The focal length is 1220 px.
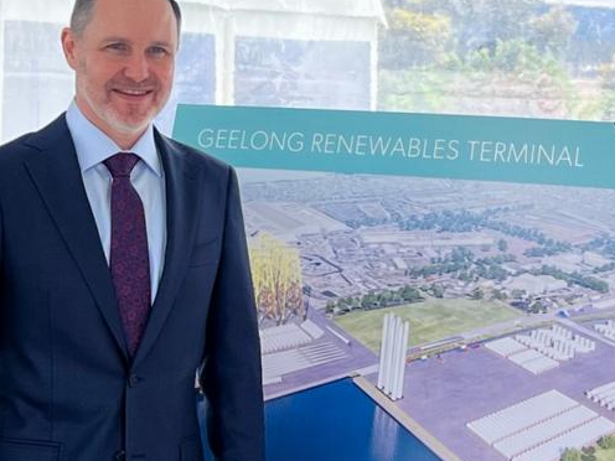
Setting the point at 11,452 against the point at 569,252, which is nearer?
the point at 11,452

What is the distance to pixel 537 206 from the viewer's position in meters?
2.93

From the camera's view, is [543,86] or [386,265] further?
[543,86]

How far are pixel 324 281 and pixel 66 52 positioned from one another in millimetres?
952

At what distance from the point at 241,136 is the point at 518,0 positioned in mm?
1152

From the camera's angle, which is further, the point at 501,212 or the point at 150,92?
the point at 501,212

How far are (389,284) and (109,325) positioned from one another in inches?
35.6

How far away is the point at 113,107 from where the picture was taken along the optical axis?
2337 millimetres

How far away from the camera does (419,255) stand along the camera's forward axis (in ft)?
9.73

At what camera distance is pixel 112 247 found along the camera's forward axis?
7.67 feet

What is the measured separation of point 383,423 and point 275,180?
645mm

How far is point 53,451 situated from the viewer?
2249mm

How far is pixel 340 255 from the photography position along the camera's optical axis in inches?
118

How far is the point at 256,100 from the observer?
3.92 m

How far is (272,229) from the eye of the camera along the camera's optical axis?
119 inches

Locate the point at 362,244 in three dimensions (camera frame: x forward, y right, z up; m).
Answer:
(2.98, 0.13, -0.03)

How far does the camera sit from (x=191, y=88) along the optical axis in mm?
3899

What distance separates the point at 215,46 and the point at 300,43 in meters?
0.27

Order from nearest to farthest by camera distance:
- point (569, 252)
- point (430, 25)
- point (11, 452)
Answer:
1. point (11, 452)
2. point (569, 252)
3. point (430, 25)

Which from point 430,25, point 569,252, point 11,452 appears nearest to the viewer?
point 11,452

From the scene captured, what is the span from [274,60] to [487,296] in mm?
1240

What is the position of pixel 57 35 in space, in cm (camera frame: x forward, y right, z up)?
(387, -81, 63)

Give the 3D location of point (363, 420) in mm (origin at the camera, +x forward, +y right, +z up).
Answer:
(2933, 131, -452)
